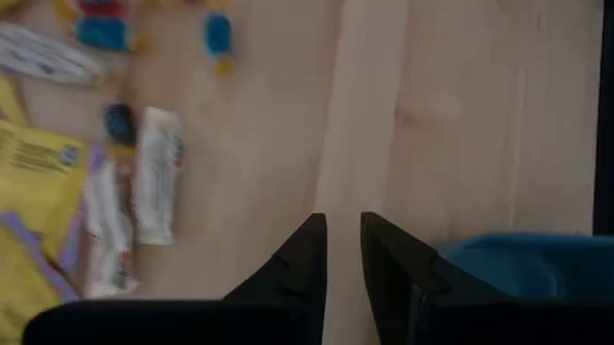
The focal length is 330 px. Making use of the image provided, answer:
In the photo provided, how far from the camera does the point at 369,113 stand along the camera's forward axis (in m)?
0.229

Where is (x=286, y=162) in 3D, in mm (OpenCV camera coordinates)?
(-13, -7, 222)

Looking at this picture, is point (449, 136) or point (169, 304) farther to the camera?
point (449, 136)

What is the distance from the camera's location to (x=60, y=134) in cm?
20.8

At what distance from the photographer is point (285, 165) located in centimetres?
22.1

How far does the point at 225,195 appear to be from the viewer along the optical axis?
21.7cm

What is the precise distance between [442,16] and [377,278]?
224 millimetres

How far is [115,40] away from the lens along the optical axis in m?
0.214

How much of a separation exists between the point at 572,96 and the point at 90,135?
337 millimetres

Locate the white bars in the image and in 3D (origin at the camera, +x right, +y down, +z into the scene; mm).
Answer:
[161, 183], at (-88, 7, 202)

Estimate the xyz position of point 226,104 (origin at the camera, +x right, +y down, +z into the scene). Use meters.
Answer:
(-0.054, -0.045, 0.223)

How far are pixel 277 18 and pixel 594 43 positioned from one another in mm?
237

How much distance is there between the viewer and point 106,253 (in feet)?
0.636

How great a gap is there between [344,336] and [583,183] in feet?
0.654

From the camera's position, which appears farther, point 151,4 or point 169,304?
point 151,4

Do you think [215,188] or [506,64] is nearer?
[215,188]

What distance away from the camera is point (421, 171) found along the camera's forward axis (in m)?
0.227

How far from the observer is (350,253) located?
218 millimetres
